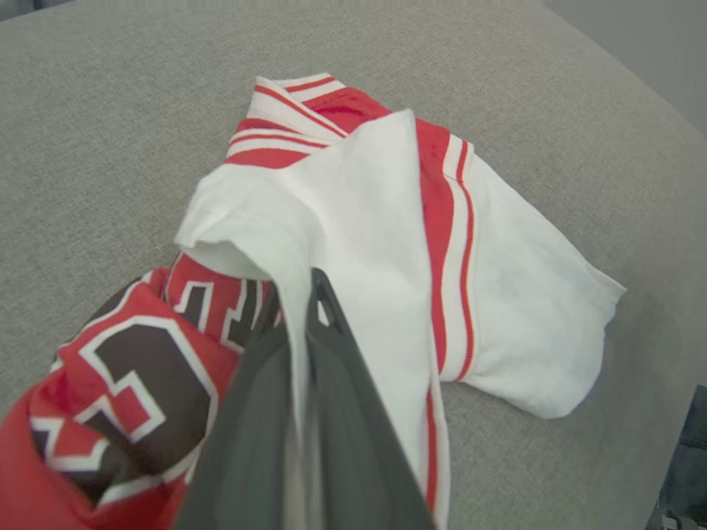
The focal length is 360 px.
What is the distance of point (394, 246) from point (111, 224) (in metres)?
0.124

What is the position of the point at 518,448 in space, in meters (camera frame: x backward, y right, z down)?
(-0.174, 0.074, 0.084)

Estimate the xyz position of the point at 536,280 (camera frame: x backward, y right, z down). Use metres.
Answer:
(-0.204, 0.096, 0.008)

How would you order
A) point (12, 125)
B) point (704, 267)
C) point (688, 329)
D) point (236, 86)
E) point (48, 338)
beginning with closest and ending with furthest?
point (48, 338) < point (12, 125) < point (236, 86) < point (688, 329) < point (704, 267)

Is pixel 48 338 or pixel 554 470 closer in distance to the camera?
pixel 48 338

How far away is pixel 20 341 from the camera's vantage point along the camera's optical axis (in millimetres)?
120

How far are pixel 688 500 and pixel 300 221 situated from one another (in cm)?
24.4

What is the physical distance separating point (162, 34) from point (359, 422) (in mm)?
262

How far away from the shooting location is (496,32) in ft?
1.064

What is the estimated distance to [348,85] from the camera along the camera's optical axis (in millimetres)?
232

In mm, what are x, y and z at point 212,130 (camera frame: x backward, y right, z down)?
(-185, -76, -73)

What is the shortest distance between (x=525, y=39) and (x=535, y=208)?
20.5 centimetres

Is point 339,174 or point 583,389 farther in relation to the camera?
point 583,389

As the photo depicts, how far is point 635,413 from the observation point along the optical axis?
20.6 centimetres

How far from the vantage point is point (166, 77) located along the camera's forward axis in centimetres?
19.4

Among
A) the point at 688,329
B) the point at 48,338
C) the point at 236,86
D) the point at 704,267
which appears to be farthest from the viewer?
the point at 704,267

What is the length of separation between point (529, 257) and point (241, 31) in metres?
0.232

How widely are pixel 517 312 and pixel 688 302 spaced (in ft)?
0.509

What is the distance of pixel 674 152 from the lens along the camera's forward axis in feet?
1.076

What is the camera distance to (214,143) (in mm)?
182

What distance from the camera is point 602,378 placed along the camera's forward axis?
0.207 meters

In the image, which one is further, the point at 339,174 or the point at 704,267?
the point at 704,267

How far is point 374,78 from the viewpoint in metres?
0.243
